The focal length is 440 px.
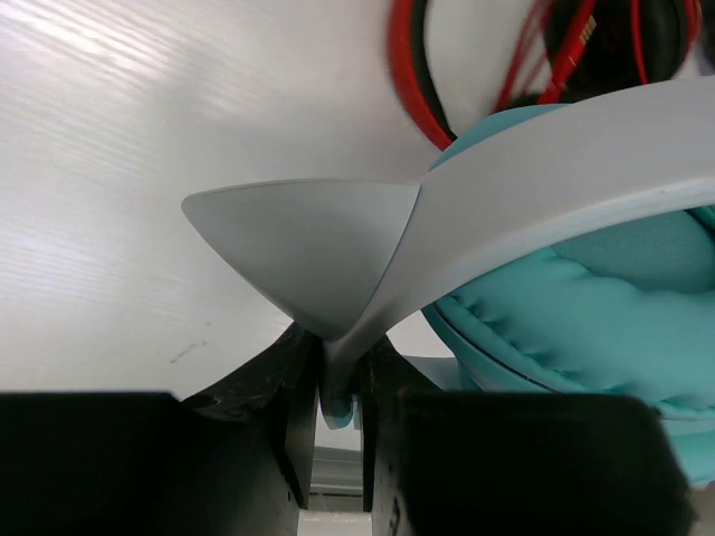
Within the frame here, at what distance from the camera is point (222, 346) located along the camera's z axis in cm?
31.0

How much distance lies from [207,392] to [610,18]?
29.5 centimetres

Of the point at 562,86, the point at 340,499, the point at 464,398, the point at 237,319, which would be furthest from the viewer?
the point at 340,499

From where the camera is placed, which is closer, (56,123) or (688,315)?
(688,315)

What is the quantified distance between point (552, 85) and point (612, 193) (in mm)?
219

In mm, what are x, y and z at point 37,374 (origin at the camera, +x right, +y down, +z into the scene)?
(-202, 65, 273)

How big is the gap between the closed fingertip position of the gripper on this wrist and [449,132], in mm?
166

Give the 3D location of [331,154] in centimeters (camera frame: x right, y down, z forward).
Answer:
(-1.7, -7.7, 28.6)

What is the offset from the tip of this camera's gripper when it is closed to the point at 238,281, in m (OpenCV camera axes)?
(-0.074, -0.010, 0.147)

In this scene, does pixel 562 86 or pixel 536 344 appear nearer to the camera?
pixel 536 344

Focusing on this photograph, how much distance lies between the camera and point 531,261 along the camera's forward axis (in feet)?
0.296

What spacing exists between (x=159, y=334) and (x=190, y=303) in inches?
1.17

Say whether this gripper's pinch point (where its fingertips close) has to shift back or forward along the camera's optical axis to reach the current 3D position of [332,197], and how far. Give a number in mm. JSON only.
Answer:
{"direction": "back", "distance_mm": 53}

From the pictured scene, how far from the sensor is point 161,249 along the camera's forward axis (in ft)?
0.891

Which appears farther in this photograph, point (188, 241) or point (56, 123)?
point (188, 241)

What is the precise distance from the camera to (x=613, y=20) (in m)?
0.249

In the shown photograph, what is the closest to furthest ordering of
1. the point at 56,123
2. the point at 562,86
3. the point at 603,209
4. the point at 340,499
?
the point at 603,209, the point at 56,123, the point at 562,86, the point at 340,499

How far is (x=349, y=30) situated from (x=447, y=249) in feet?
0.757

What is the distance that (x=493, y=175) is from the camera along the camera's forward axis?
0.079 metres

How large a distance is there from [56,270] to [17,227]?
0.031 m

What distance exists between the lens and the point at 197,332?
0.983 feet

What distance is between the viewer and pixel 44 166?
0.234 meters

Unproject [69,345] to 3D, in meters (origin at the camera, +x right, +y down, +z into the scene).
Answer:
(-0.181, 0.046, 0.273)

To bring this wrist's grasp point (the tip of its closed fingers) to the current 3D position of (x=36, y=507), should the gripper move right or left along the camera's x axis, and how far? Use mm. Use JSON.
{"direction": "left", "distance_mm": 16}

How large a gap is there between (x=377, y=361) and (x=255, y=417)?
4.2 centimetres

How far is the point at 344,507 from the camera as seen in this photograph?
1.354 feet

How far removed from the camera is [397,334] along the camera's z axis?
36.2 centimetres
